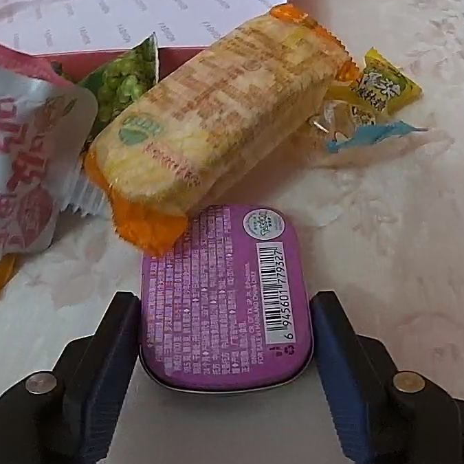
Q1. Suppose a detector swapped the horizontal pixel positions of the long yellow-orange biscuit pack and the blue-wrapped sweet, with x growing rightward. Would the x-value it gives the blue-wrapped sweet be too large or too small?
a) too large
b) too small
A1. b) too small

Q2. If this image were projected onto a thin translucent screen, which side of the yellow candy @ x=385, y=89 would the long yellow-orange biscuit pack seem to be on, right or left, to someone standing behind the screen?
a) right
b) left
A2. a) right

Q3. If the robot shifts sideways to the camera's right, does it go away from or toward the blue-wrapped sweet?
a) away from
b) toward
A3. b) toward

